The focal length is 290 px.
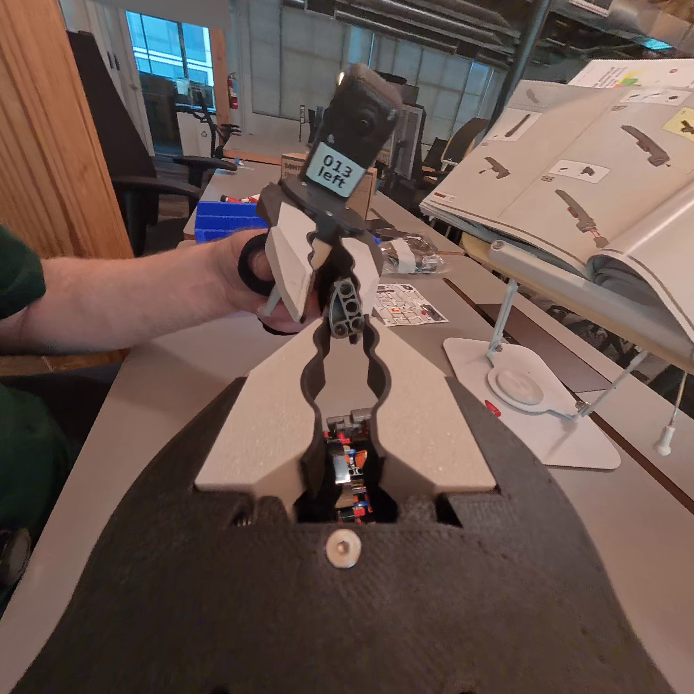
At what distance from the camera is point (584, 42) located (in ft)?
15.05

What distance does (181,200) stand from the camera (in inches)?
125.47

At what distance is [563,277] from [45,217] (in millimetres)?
763

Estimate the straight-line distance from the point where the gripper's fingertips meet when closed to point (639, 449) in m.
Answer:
0.45

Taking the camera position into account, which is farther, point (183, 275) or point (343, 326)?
point (183, 275)

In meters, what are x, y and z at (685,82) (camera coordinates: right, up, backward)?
(0.372, 0.290, -0.319)

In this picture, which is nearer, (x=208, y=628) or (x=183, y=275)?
(x=208, y=628)

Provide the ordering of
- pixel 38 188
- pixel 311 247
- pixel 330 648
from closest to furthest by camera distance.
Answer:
pixel 330 648
pixel 311 247
pixel 38 188

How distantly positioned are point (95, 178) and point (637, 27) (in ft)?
21.97

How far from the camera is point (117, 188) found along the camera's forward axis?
769 millimetres

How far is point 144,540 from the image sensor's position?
5.4cm

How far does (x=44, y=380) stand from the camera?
0.38 m

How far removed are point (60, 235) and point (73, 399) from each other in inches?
13.33

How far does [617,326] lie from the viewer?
10.51 inches

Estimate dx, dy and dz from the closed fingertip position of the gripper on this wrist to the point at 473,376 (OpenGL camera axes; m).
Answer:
(0.183, -0.057, -0.270)

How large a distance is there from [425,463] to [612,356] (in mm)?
2372

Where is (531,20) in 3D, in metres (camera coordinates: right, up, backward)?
(0.480, 0.850, -0.757)

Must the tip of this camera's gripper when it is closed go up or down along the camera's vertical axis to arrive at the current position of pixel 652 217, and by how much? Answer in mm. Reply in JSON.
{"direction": "up", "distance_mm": 94}

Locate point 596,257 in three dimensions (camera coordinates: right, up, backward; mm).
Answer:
(225, 80, -262)

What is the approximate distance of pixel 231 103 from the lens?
4.03 metres

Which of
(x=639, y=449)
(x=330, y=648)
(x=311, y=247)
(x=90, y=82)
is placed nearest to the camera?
(x=330, y=648)

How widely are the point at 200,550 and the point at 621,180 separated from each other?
16.63 inches

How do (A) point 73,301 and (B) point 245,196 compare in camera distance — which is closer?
(A) point 73,301

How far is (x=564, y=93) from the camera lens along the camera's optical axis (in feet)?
1.17

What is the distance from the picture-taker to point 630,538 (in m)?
0.27

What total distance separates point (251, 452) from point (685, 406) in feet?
4.58

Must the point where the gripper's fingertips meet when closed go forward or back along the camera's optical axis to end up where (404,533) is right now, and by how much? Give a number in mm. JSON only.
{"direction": "back", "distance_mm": 101}
